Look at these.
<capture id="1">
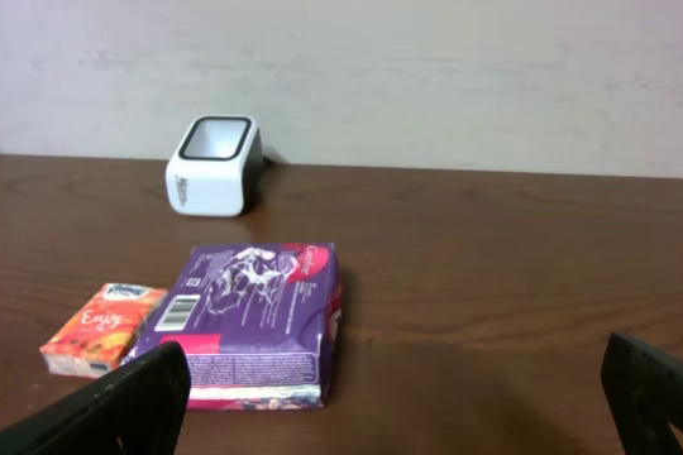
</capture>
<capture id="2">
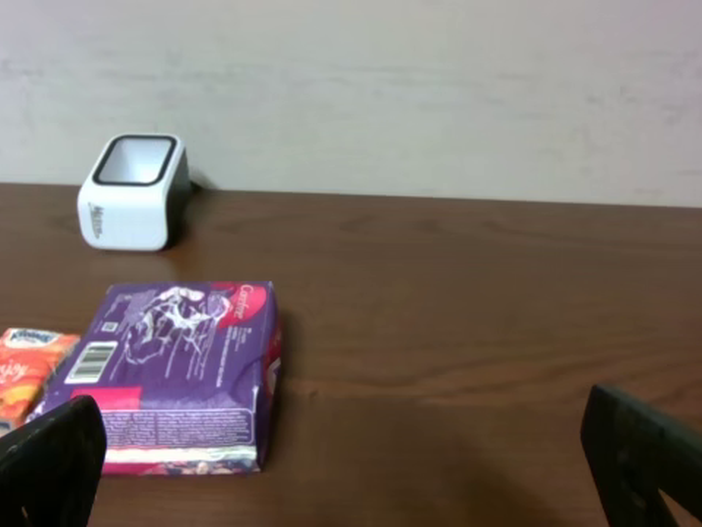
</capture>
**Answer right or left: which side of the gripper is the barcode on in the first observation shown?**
Left.

